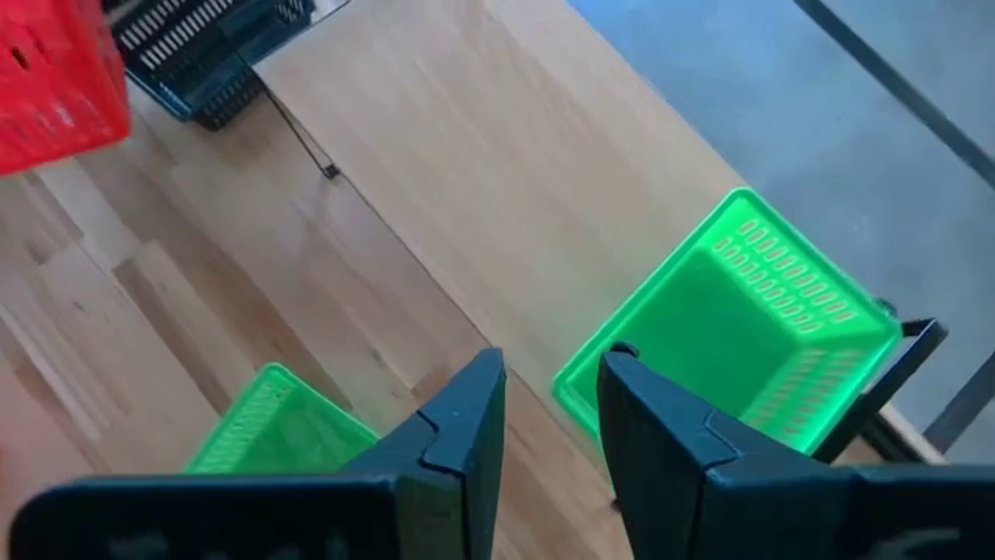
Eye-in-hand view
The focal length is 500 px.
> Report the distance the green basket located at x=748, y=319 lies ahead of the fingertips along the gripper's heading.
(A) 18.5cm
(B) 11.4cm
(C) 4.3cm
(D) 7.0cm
(A)
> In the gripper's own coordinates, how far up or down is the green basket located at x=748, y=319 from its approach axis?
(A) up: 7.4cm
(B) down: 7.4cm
(B)
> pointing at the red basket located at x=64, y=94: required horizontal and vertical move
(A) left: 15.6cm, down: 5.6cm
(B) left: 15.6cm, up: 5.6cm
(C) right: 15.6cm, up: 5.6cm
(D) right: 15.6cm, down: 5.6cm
(B)
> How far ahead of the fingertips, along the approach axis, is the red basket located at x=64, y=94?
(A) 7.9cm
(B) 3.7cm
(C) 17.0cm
(A)
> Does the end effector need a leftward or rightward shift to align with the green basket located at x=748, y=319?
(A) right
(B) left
(A)
